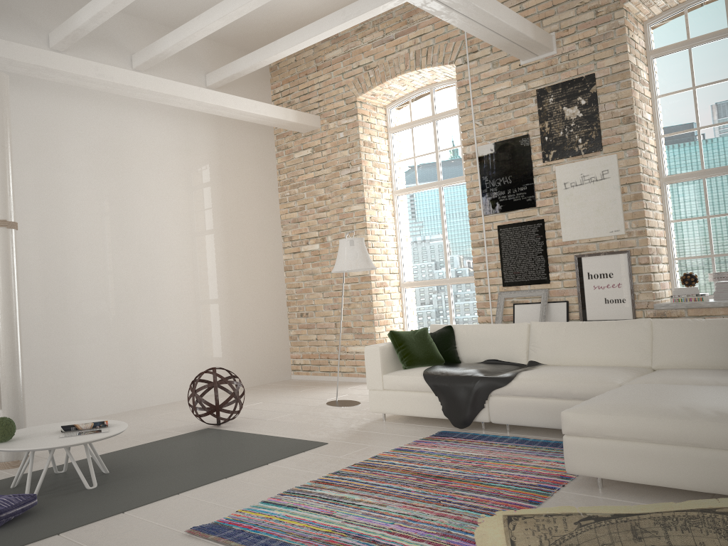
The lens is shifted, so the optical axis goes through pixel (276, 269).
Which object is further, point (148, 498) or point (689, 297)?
point (689, 297)

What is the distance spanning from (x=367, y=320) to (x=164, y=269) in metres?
2.69

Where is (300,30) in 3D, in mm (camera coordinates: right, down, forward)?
(275, -2774, 7340)

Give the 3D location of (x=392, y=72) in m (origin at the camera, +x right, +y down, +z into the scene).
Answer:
(1.45, -2.47, 7.94)

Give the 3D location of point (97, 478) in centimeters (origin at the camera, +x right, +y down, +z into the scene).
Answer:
(-121, 142, 430)

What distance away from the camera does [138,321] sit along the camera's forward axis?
7.50 metres

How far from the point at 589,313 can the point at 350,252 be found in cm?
249

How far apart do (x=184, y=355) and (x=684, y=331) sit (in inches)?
210

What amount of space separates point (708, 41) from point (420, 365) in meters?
4.28

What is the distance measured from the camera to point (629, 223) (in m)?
6.07

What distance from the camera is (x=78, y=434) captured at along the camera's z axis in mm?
4132

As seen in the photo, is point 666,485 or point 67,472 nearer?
point 666,485

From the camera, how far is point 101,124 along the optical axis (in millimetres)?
7385

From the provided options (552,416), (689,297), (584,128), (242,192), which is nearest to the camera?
(552,416)

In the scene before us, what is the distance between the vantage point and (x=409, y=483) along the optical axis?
146 inches

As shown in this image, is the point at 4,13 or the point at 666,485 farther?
the point at 4,13

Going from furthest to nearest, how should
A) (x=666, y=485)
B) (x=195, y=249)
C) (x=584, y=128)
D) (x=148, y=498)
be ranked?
(x=195, y=249)
(x=584, y=128)
(x=148, y=498)
(x=666, y=485)

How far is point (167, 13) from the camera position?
25.7ft

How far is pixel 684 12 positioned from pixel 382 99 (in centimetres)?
347

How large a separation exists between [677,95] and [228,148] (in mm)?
5271

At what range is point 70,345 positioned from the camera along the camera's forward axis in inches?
270

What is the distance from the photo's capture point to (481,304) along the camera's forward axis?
7145 mm

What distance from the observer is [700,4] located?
6226 mm
